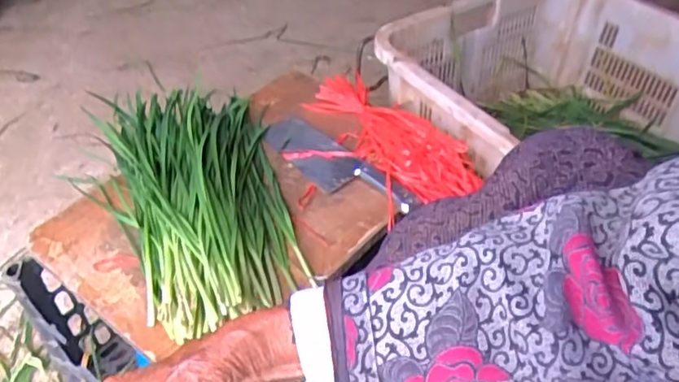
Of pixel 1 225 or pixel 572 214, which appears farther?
pixel 1 225

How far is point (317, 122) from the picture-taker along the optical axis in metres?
0.932

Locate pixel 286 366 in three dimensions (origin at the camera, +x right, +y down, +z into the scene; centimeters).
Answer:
(-3.3, 11.2, 37.3)

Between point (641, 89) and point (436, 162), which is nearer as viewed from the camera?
point (436, 162)

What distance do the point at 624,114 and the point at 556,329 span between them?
943mm

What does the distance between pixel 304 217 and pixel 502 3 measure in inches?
23.99

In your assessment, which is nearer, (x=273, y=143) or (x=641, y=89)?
(x=273, y=143)

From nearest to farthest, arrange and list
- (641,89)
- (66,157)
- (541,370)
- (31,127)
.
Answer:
1. (541,370)
2. (641,89)
3. (66,157)
4. (31,127)

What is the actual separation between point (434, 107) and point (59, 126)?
1.026m

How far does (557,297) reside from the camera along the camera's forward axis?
0.324 m

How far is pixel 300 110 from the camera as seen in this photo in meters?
0.952

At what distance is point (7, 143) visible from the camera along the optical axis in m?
1.420

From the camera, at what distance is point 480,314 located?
0.351 metres

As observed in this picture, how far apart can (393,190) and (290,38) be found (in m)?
1.142

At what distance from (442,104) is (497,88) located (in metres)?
0.448

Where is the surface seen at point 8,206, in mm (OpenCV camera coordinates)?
(-706, 32, 1247)

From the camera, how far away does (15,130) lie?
4.788 feet

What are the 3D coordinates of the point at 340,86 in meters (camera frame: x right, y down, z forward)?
(0.002, -0.168, 0.940)

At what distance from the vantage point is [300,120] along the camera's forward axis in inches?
36.64

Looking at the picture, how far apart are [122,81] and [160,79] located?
0.112 meters

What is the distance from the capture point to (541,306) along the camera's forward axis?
1.110ft

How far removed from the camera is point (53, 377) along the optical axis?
0.917m

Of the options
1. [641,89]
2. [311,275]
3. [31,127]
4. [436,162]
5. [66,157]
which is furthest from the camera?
[31,127]
